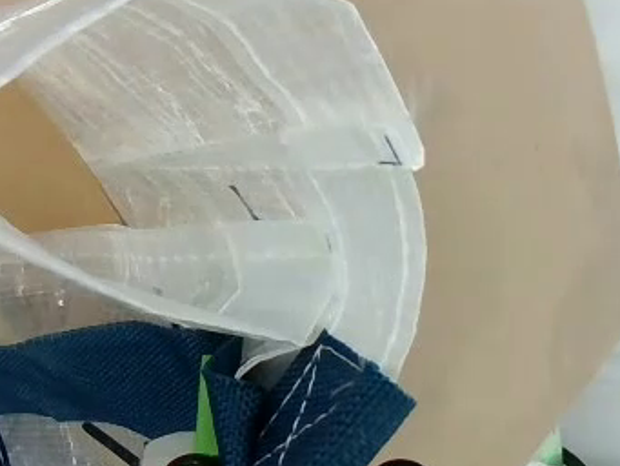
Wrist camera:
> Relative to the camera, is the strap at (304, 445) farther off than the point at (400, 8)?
No.
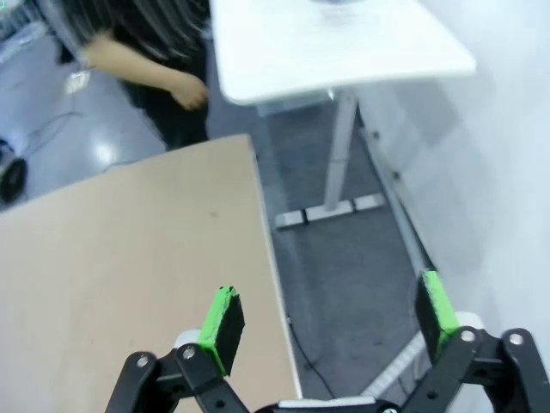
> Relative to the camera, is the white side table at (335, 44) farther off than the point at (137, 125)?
No.
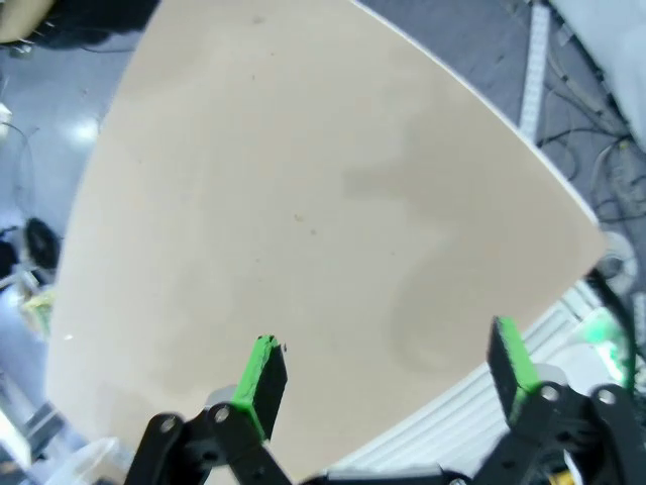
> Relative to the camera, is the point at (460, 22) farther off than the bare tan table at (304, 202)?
Yes.
